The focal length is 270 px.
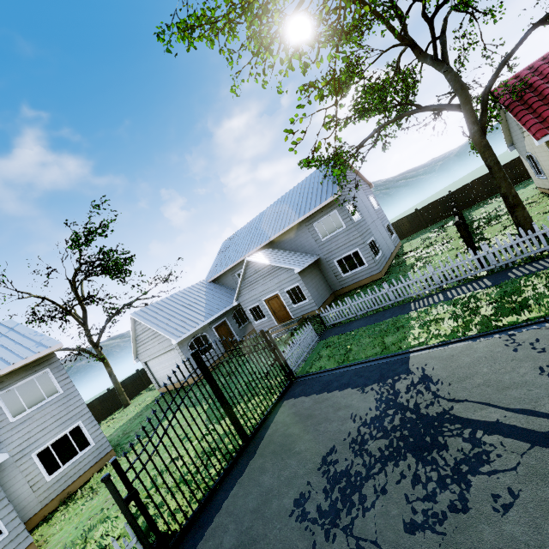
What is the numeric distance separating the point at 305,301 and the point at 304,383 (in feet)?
26.6

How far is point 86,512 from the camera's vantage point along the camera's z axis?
32.8ft

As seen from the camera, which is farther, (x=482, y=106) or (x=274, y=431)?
(x=482, y=106)

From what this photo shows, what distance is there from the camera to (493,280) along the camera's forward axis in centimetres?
991

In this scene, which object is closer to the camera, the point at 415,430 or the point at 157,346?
the point at 415,430

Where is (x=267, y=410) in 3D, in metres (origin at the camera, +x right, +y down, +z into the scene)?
(-0.26, 4.90, 9.90)

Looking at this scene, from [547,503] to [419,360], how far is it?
4551mm

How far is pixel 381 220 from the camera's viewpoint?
2423 cm

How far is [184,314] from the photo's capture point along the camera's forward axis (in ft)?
69.5

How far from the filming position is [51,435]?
12.5m

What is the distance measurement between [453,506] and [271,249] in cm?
1858

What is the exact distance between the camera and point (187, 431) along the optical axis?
12.0 m

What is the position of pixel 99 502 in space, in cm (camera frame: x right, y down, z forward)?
(-653, 847, 1021)

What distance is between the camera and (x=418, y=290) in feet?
39.9

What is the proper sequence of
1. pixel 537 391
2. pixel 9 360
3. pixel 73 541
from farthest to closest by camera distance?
pixel 9 360 > pixel 73 541 > pixel 537 391

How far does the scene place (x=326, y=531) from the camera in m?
4.89

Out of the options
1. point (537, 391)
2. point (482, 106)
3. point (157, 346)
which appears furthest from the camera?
point (157, 346)

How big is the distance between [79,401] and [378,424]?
569 inches

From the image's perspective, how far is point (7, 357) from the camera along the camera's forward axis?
12.7 metres

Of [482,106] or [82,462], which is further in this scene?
[82,462]

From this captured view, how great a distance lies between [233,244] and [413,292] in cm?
1803

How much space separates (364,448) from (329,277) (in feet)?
48.7

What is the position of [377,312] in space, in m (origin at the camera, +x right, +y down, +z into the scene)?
(4.99, 1.84, 13.25)
